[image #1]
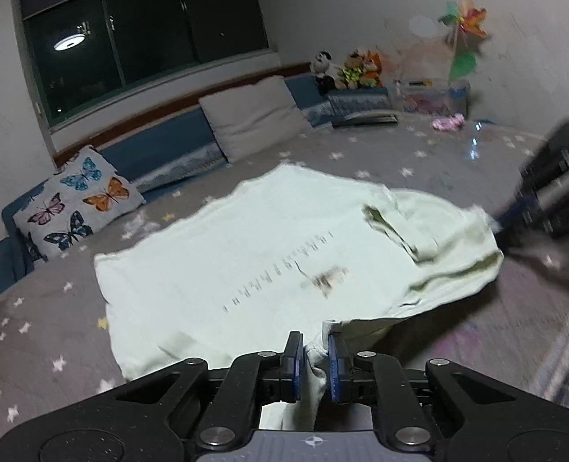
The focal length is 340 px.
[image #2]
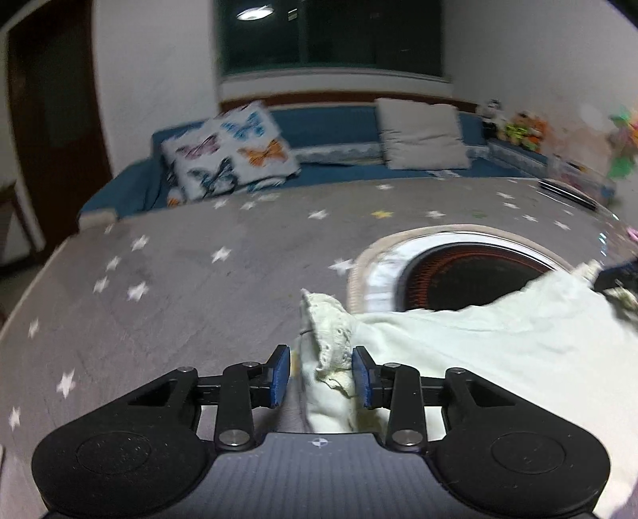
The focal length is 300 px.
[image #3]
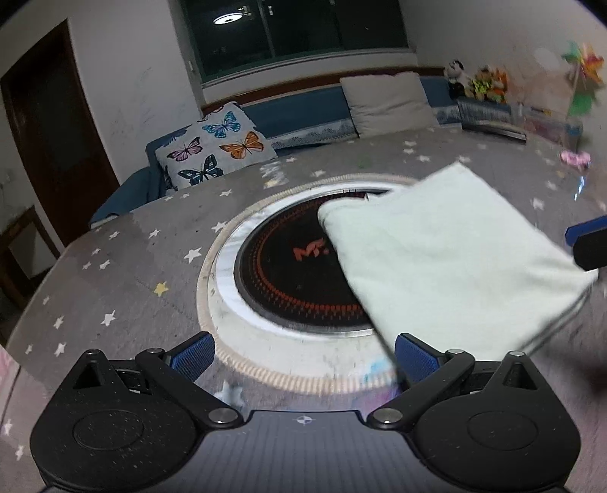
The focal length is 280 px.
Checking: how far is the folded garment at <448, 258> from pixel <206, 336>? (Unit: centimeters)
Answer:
18.8 cm
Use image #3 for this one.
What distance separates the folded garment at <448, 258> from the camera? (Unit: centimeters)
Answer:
21.1 cm
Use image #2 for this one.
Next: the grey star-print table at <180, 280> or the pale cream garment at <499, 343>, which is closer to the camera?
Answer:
the pale cream garment
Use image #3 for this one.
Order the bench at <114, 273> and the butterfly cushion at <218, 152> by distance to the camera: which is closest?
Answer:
the bench
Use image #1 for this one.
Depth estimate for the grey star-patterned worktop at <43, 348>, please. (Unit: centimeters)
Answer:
32.6 cm
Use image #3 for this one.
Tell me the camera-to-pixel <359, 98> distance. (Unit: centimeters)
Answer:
157.6 cm
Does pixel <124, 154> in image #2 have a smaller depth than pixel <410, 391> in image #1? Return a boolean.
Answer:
false
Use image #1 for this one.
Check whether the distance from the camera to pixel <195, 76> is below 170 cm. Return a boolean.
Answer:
false
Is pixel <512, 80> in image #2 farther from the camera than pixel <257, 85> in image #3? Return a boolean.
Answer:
false
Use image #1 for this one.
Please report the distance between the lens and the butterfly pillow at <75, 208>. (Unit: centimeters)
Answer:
142.6 cm
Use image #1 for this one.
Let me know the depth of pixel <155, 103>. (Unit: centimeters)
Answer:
237.4 cm
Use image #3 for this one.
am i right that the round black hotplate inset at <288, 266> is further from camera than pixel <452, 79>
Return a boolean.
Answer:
false
